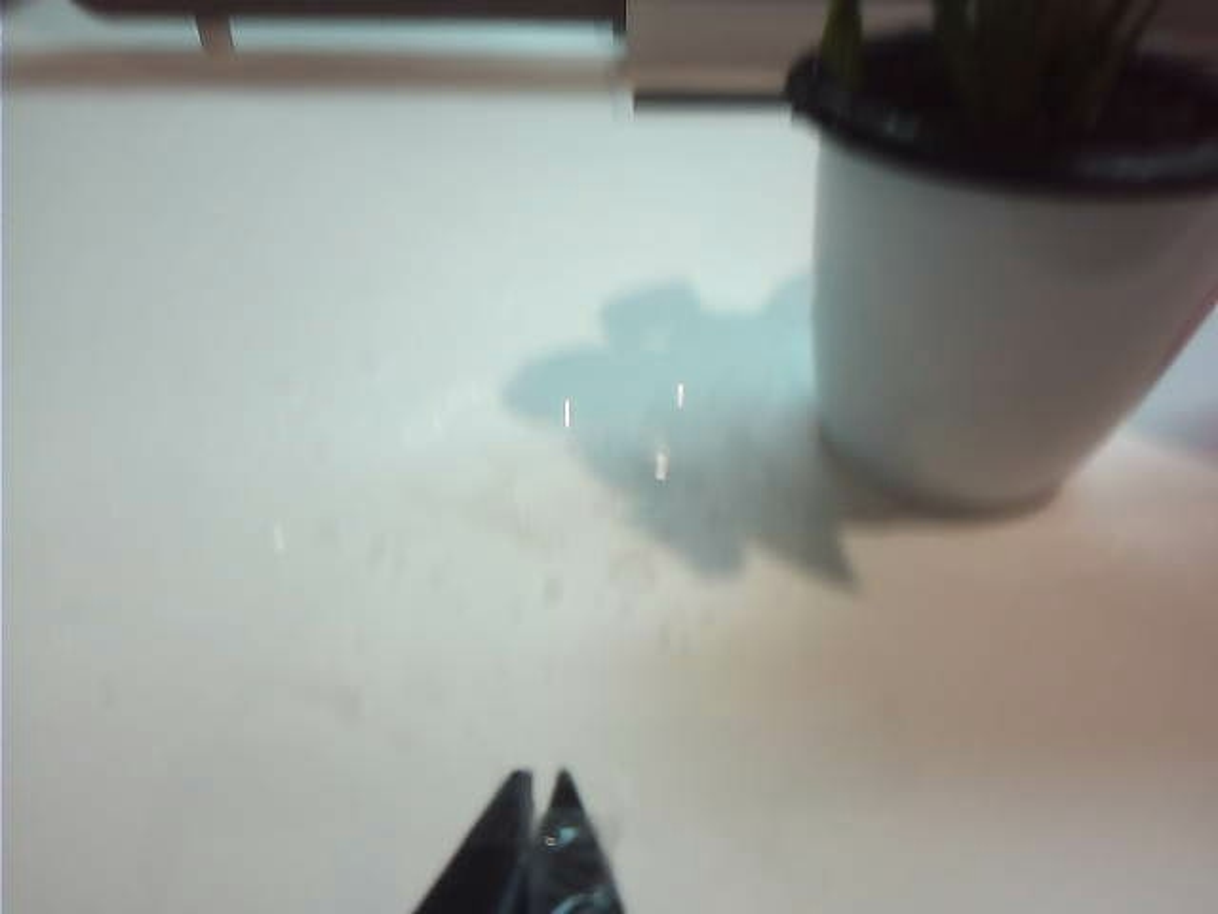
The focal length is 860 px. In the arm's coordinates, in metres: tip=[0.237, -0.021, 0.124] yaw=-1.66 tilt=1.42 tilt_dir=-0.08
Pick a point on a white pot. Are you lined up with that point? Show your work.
White pot: at (990, 305)
Spot straight below the gripper: below the image
Error right in the image ~ 0.101 m
Error up in the image ~ 0.151 m
Image right, in the arm's axes = (cos(yaw), sin(yaw)) = (cos(-1.66), sin(-1.66)) = (-0.089, -0.996)
Image up, in the arm's axes = (-sin(yaw), cos(yaw)) = (0.996, -0.089)
Move = error right * image right + error up * image up = 0.101 * (-0.089, -0.996) + 0.151 * (0.996, -0.089) = (0.141, -0.114) m
Target = tip + move = (0.237, -0.021) + (0.141, -0.114) = (0.378, -0.135) m
Length of the move = sqrt(0.141**2 + (-0.114)**2) = 0.181 m
Lined up (within 0.02 m)? 0.181 >= 0.02, so no
